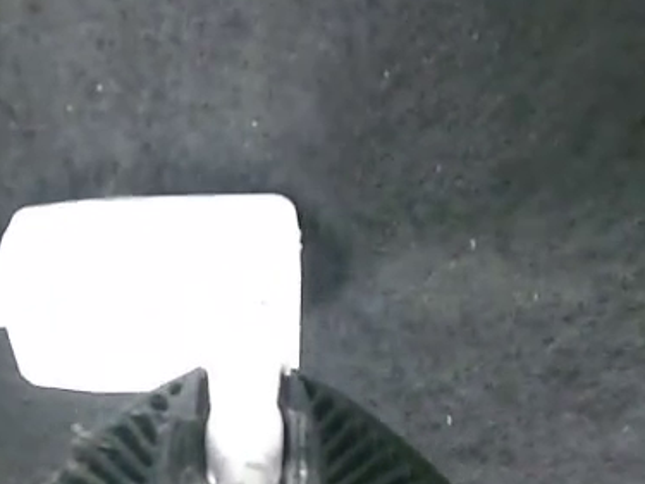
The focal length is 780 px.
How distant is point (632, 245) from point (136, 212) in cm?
8.7

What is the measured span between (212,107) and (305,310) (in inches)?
1.76

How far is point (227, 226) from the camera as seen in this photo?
4.98 inches

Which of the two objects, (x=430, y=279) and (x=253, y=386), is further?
(x=430, y=279)

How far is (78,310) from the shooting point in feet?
0.419

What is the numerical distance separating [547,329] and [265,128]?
6.9 cm

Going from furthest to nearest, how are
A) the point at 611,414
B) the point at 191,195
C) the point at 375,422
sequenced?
the point at 611,414
the point at 191,195
the point at 375,422

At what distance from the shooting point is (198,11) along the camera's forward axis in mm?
115

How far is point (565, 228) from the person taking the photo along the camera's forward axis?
0.139m

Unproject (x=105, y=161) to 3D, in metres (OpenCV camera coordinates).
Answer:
(-0.036, -0.013, 0.129)

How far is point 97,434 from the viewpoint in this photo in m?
0.107

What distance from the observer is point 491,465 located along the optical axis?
17.7cm

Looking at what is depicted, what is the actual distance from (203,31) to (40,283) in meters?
0.048

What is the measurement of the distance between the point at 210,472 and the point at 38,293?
4.1 cm

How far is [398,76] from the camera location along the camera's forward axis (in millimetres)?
122

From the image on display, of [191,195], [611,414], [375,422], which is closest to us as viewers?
[375,422]

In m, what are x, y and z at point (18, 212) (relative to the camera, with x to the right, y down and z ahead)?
(-0.052, -0.005, 0.133)

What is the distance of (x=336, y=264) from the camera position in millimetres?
143

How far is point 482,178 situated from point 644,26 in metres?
0.032

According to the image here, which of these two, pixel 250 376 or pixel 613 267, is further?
pixel 613 267

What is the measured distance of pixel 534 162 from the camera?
0.131 meters

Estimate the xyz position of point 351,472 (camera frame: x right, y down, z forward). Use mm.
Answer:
(4, 31, 103)

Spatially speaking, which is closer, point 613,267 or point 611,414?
point 613,267
